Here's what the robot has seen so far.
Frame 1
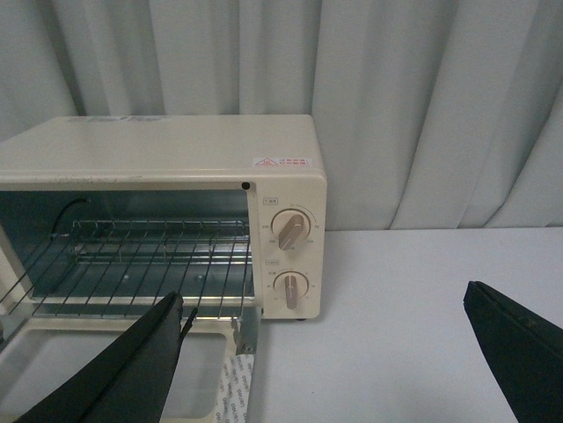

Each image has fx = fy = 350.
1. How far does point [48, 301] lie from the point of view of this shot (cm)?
38.5 centimetres
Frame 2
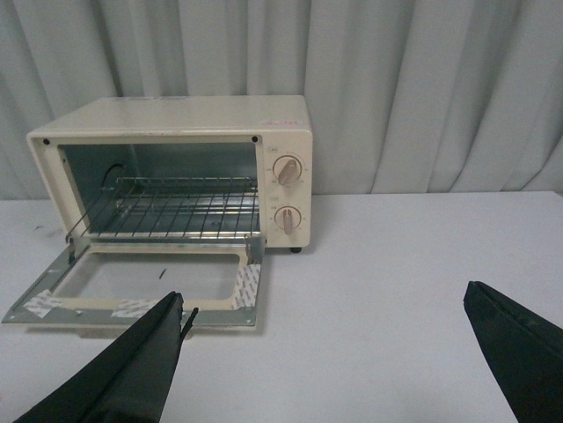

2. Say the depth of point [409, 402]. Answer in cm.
33.4 centimetres
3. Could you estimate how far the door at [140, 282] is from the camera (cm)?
47.2 centimetres
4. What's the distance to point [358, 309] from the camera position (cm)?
44.0 centimetres
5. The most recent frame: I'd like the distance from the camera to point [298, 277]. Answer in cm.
49.5 centimetres
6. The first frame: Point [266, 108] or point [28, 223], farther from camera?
point [266, 108]
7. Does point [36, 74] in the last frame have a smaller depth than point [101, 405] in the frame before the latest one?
no
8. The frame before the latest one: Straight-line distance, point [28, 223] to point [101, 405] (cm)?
41.4 centimetres
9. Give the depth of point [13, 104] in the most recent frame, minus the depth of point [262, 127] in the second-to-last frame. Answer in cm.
15.7 centimetres
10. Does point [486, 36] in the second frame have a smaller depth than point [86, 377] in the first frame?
no
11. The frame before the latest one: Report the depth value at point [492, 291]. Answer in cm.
9.1 centimetres
